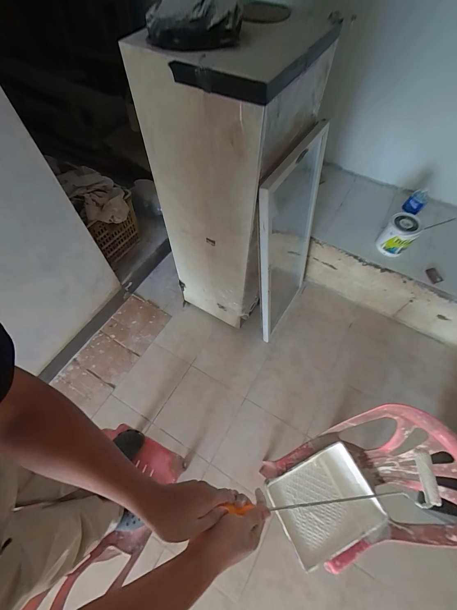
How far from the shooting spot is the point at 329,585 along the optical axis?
1182 millimetres

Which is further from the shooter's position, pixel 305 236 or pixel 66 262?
pixel 305 236

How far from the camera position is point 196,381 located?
5.326 ft

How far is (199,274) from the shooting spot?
1432mm

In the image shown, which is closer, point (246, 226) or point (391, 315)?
point (246, 226)

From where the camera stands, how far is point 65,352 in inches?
63.92

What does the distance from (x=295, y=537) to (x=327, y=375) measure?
0.87 meters

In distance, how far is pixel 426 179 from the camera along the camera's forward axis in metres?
1.79

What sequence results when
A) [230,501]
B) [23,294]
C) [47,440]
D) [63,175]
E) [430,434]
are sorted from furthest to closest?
[63,175] → [23,294] → [430,434] → [230,501] → [47,440]

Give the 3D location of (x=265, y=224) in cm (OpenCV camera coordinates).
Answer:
(14.3, -30.8, 103.0)

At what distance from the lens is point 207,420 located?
152.2 centimetres

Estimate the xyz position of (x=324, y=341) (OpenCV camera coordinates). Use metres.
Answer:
(0.641, 0.243, 1.794)

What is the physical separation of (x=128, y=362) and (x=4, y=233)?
91.4 centimetres

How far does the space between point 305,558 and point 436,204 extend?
2.14 m

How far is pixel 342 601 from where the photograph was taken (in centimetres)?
115.6

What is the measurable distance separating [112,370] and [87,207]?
95.2cm

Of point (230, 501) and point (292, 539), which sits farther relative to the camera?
point (292, 539)

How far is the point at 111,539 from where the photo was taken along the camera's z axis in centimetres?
96.0

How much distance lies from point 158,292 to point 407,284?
5.414 feet

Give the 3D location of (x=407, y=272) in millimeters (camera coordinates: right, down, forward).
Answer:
(1036, -186, 1550)

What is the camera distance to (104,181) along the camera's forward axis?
1536 millimetres

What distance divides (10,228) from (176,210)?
673 mm

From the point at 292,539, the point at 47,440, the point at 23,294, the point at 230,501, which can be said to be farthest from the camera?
the point at 23,294
